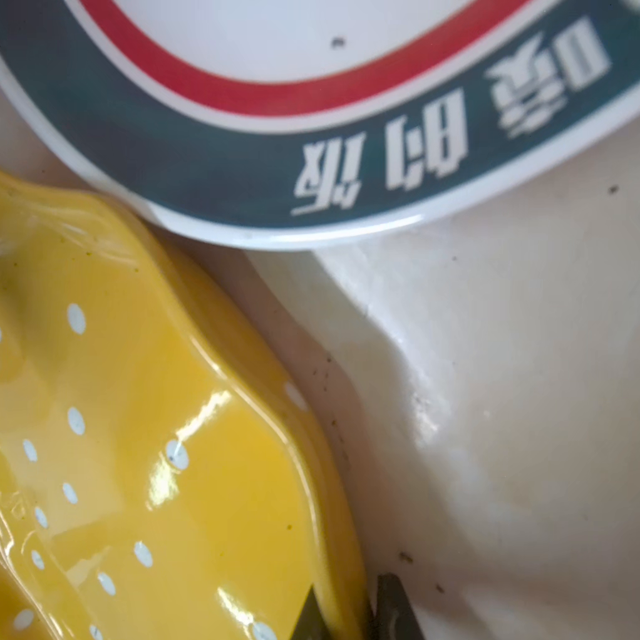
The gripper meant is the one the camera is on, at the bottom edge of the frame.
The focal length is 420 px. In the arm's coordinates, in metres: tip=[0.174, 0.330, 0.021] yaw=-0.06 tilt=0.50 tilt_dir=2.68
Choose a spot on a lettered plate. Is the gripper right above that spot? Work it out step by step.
Lettered plate: at (278, 123)
Going straight down, the gripper lands at: (365, 570)
Error right in the image ≈ -0.012 m
Error up in the image ≈ 0.091 m
Image right, in the arm's axes = (cos(yaw), sin(yaw)) = (cos(-0.06), sin(-0.06)) = (0.998, -0.060)
Image up, in the arm's axes = (-sin(yaw), cos(yaw)) = (0.060, 0.998)
Move = error right * image right + error up * image up = -0.012 * (0.998, -0.060) + 0.091 * (0.060, 0.998) = (-0.007, 0.092) m
New position = tip + move = (0.174, 0.330) + (-0.007, 0.092) = (0.167, 0.422) m
Length of the move = sqrt((-0.007)^2 + 0.092^2) = 0.092 m
Lined up (within 0.02 m)? 0.092 >= 0.02, so no
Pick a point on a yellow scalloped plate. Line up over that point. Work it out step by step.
Yellow scalloped plate: at (116, 458)
Going straight down, the gripper lands at: (365, 570)
Error right in the image ≈ -0.075 m
Error up in the image ≈ 0.016 m
Image right, in the arm's axes = (cos(yaw), sin(yaw)) = (cos(-0.06), sin(-0.06)) = (0.998, -0.060)
Image up, in the arm's axes = (-sin(yaw), cos(yaw)) = (0.060, 0.998)
Move = error right * image right + error up * image up = -0.075 * (0.998, -0.060) + 0.016 * (0.060, 0.998) = (-0.074, 0.020) m
New position = tip + move = (0.174, 0.330) + (-0.074, 0.020) = (0.100, 0.350) m
Length of the move = sqrt((-0.074)^2 + 0.020^2) = 0.077 m
Lined up already (within 0.02 m)? 0.077 >= 0.02, so no
